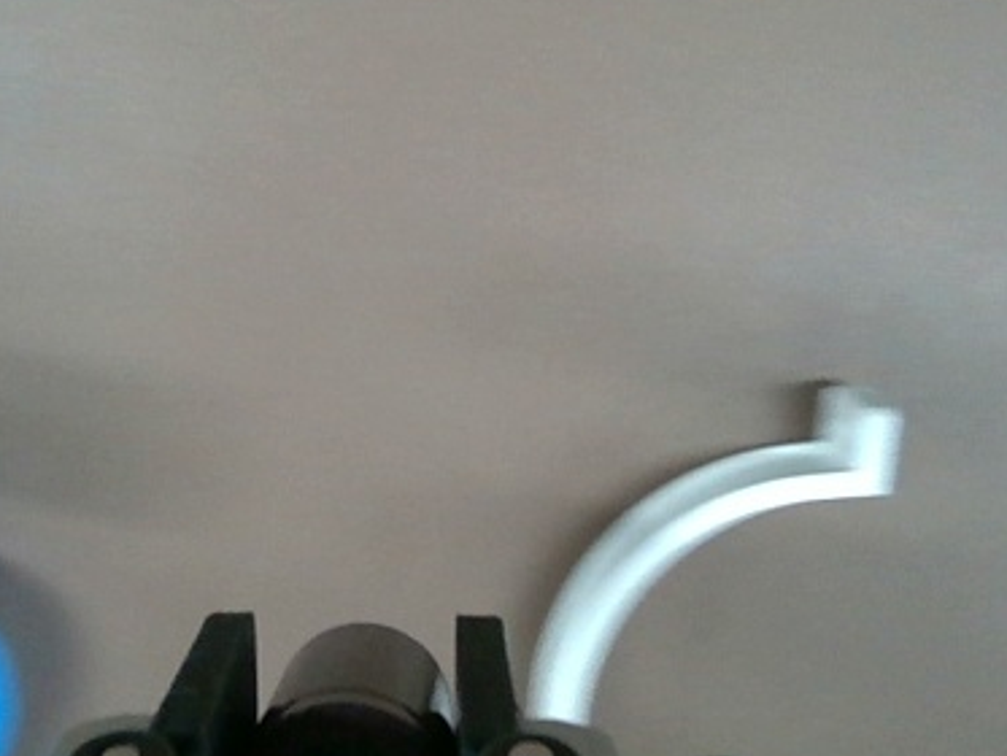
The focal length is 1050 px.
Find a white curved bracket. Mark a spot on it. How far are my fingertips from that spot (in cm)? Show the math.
Where the fingertips would meet: at (350, 712), depth ≈ 16.4 cm
White curved bracket: at (849, 460), depth ≈ 28.8 cm
Forward = object depth - fingertip depth = 28.8 - 16.4 = 12.4 cm
Right of the fingertips ≈ 13.0 cm
Down from the fingertips ≈ -2.3 cm
Total distance = √(forward² + right² + down²) = √(12.4² + 13.0² + (-2.3)²) = 18.1 cm
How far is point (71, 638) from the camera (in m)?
0.31
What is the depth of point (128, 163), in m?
0.29
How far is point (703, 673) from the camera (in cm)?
31.6
